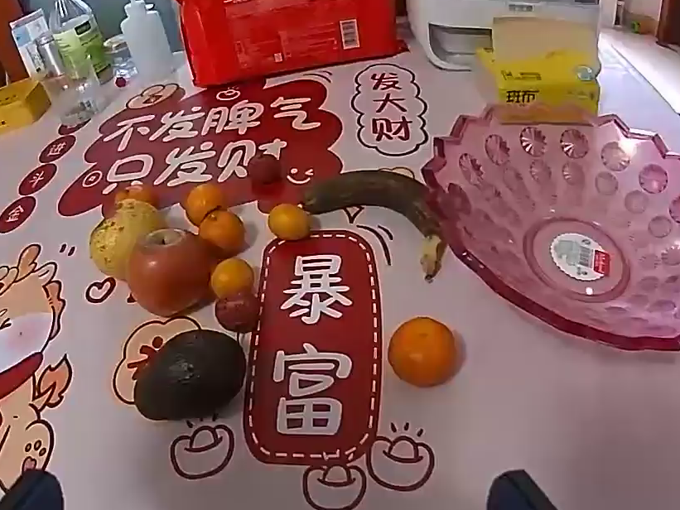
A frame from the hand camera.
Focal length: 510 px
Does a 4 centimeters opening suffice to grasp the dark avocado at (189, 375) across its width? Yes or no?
no
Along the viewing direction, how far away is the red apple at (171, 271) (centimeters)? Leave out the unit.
37.4
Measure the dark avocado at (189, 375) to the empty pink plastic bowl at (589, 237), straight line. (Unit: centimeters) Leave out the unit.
35.0
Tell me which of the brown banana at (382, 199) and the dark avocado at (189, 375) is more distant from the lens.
brown banana
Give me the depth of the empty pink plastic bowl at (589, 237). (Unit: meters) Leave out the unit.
0.375
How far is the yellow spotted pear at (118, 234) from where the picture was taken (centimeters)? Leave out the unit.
40.2
